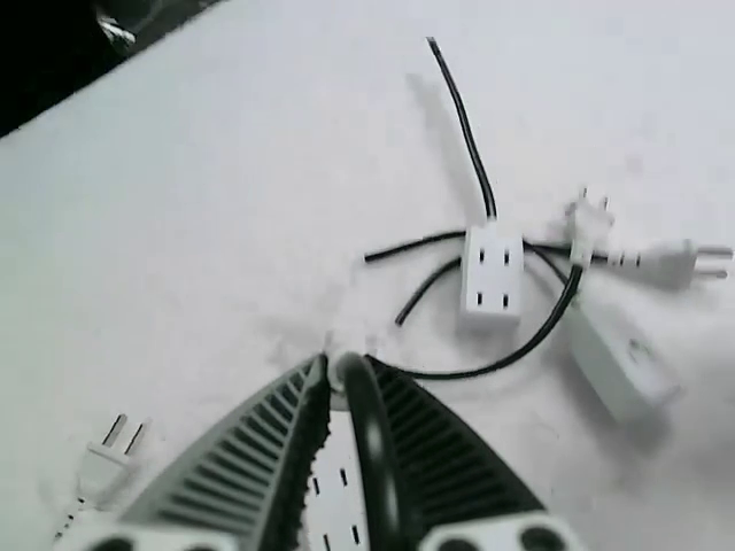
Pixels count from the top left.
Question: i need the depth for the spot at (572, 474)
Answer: It's roughly 0.222 m from the lens.

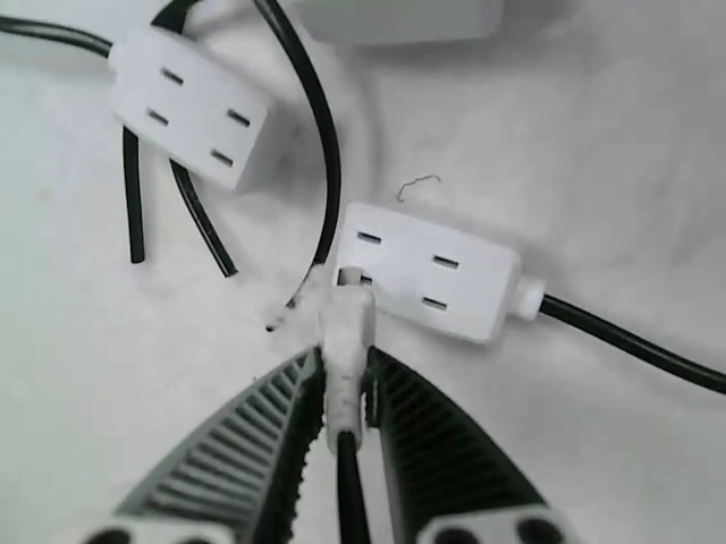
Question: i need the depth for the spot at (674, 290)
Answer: It's roughly 0.134 m from the lens.

